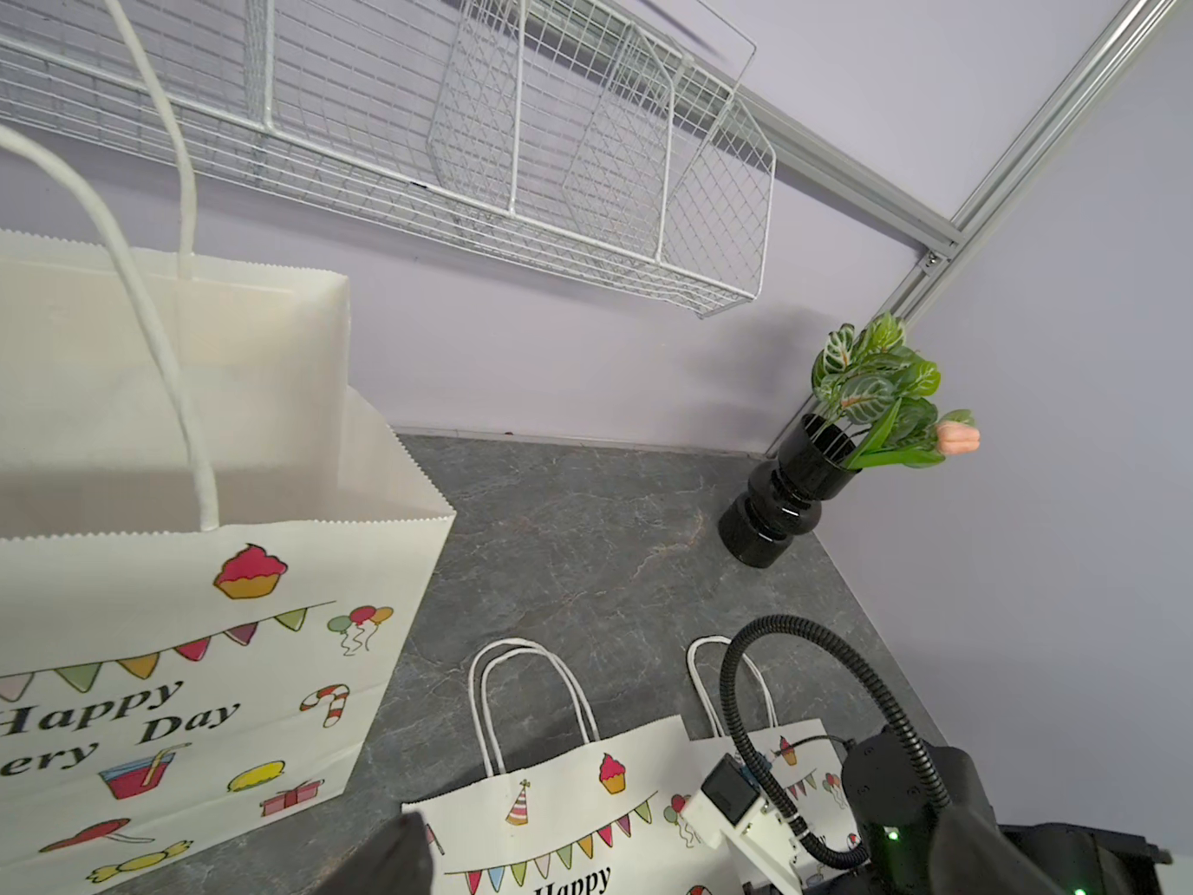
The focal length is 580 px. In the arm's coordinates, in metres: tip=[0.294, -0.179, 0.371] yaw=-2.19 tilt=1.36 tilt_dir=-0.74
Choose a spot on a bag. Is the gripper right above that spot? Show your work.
Bag: pixel (573, 883)
Spot straight below the gripper: below the image
Offset right in the image ≈ 0.112 m
Offset up in the image ≈ 0.113 m
Image right, in the arm's axes = (cos(yaw), sin(yaw)) = (cos(-2.19), sin(-2.19)) = (-0.580, -0.814)
Image up, in the arm's axes = (-sin(yaw), cos(yaw)) = (0.814, -0.580)
Move = offset right × image right + offset up × image up = 0.112 × (-0.580, -0.814) + 0.113 × (0.814, -0.580) = (0.027, -0.157) m
Target = tip + move = (0.294, -0.179) + (0.027, -0.157) = (0.321, -0.336) m
Length of the move = √(0.027² + (-0.157)²) = 0.159 m
Lined up (within 0.02 m)? 0.159 ≥ 0.02, so no
